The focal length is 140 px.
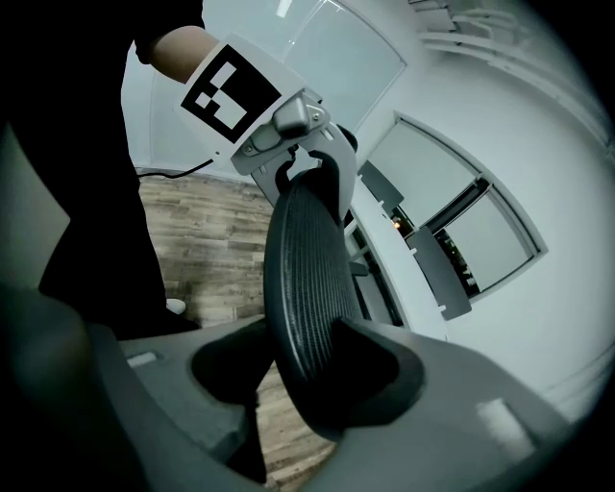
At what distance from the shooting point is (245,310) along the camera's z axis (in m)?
1.014

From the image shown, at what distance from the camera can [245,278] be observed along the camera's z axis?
1.158 m

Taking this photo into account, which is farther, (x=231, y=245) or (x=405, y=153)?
(x=405, y=153)

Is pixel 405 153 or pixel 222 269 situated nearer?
pixel 222 269

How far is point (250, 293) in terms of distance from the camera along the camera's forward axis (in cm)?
110.9

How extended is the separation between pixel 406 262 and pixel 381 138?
5.962 ft

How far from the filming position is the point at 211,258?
3.587 ft

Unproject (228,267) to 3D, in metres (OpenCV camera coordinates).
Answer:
(-0.672, 0.189, 1.129)

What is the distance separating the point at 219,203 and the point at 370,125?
2.143 meters

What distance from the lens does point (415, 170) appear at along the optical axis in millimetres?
1333

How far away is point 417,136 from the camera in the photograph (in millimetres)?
1256

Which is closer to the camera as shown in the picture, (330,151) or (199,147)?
(330,151)

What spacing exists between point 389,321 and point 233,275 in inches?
76.99

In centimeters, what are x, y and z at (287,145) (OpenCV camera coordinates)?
(-1.9, -9.3, 11.9)

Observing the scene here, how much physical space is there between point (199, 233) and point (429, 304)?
79.20 inches

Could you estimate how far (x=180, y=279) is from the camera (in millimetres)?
874

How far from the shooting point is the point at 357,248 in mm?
2157

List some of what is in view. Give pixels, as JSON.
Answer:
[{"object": "backrest", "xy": [298, 280]}]
